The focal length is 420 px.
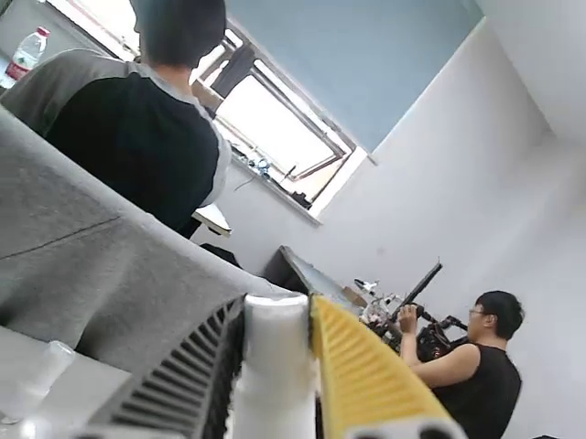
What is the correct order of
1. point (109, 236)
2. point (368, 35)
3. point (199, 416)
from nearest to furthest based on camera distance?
point (199, 416), point (109, 236), point (368, 35)

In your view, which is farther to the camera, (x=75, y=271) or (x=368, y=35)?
(x=368, y=35)

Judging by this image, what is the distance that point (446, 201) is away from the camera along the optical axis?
3.026 m

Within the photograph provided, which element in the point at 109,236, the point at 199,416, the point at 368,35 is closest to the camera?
the point at 199,416

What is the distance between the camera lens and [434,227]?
120.44 inches

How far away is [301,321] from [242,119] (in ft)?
7.591

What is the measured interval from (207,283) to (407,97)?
8.023 ft

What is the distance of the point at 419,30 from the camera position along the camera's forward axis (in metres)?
2.501

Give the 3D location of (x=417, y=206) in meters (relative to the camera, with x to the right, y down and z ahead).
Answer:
(0.926, -0.088, 2.952)

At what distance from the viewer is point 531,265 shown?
9.402 ft

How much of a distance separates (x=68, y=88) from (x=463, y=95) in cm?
271.5

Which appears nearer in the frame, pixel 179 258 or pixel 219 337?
pixel 219 337

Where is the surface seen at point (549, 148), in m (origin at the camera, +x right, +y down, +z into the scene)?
(2.002, -0.534, 3.166)

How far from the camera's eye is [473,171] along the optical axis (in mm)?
3028

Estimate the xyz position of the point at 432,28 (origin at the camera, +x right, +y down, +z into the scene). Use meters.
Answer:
(0.883, -1.153, 2.525)

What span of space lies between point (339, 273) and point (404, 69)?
1389 millimetres

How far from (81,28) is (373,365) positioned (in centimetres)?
217.7

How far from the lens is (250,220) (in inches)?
99.53

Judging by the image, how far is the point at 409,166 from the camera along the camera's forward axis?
2.822 m

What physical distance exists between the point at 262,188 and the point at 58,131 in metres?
1.876

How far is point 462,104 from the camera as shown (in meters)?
2.812

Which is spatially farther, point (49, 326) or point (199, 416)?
point (49, 326)

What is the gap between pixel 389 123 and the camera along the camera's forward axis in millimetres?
2642
